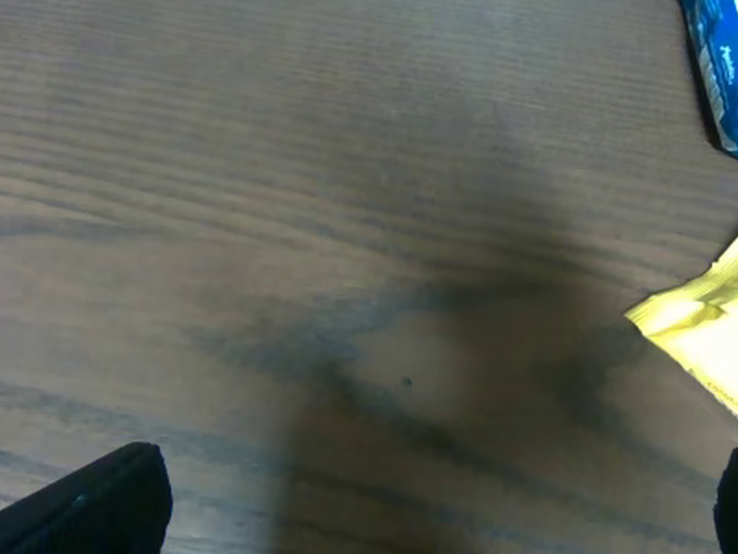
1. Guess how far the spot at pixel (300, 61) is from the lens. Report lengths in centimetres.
25.5 cm.
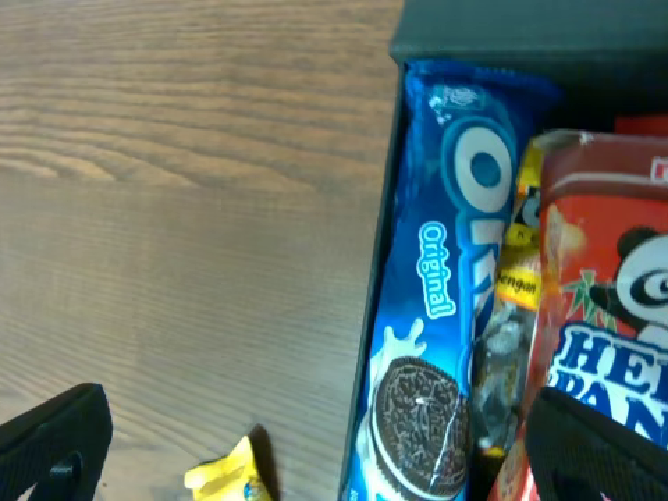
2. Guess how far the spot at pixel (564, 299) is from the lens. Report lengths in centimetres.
13.0 cm.
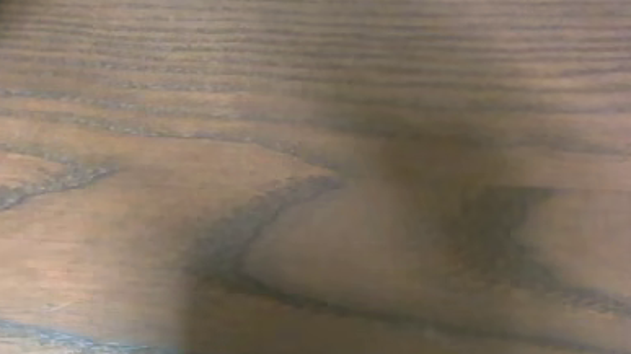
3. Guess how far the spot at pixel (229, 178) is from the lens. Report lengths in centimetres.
19.2 cm.
